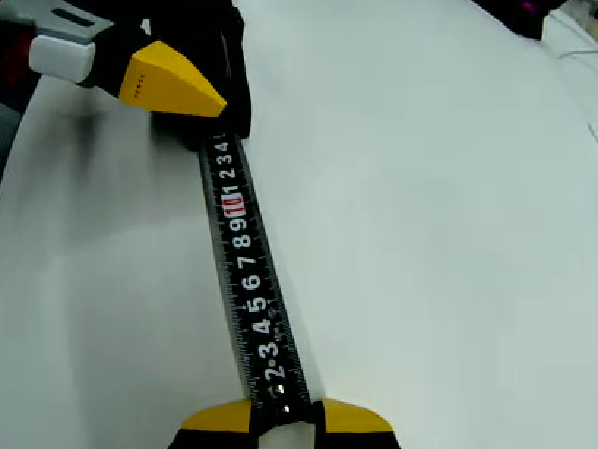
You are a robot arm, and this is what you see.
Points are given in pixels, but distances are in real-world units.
Prompt: how far point (63, 212) from point (198, 277)
Response: The Euclidean distance from point (63, 212) to point (198, 277) measures 0.112 m.

Prompt: If you measured from the camera, would point (496, 420) or point (63, 212) be closer?
Response: Checking point (496, 420) against point (63, 212), the one with less depth is point (496, 420).

Prompt: Point (331, 272) is how far from the camera?
Response: The distance from the camera to point (331, 272) is 0.142 m.

Prompt: How far away from the viewer does point (268, 348) sit?
Response: Point (268, 348) sits 0.108 m from the camera.

Prompt: What depth would a depth sensor at the camera report for point (198, 277)?
Response: Seen from the camera, point (198, 277) lies at a depth of 0.144 m.

Prompt: How far away from the viewer does point (396, 50) sit?
Response: Point (396, 50) has a depth from the camera of 0.214 m.

Prompt: How far off is point (117, 354) from whoever took this picture?
Response: Point (117, 354) lies at roughly 0.126 m from the camera.

Prompt: Taking depth into account, what's the distance between point (117, 354) and point (496, 420)?
Response: Going straight from point (117, 354) to point (496, 420) covers 0.197 m.

